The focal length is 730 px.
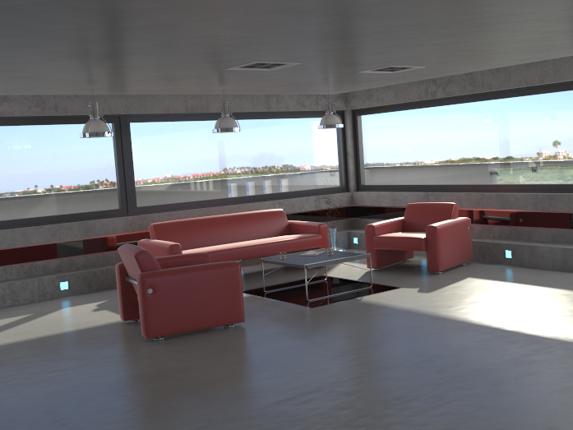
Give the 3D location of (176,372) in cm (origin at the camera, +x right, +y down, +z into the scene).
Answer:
(-90, 130, 605)

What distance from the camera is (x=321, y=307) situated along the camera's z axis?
320 inches

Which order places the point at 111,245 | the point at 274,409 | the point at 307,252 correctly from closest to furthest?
the point at 274,409 < the point at 307,252 < the point at 111,245

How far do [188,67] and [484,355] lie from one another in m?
3.90

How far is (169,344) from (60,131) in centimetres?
464

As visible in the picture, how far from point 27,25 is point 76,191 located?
19.9 feet

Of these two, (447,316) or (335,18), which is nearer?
(335,18)

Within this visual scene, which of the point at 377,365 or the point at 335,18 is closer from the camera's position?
the point at 335,18

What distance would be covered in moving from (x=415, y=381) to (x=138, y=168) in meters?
6.87

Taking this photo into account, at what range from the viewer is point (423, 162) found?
1197 centimetres

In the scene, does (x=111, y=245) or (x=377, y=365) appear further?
(x=111, y=245)

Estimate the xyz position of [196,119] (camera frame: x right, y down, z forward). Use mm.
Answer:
(-1403, -1500, 11569)

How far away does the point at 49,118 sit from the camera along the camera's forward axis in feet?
33.8

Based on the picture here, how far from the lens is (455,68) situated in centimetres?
880

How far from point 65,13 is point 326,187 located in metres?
8.95

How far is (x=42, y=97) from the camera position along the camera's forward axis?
33.2ft

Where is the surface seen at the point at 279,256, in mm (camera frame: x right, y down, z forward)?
(-81, 539, 9390)

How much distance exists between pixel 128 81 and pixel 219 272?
247 centimetres

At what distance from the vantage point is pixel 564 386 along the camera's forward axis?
4959 mm

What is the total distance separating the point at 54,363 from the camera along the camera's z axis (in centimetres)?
664

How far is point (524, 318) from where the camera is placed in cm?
694

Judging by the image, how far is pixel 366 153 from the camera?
43.1ft

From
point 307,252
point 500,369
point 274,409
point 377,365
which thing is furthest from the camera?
point 307,252
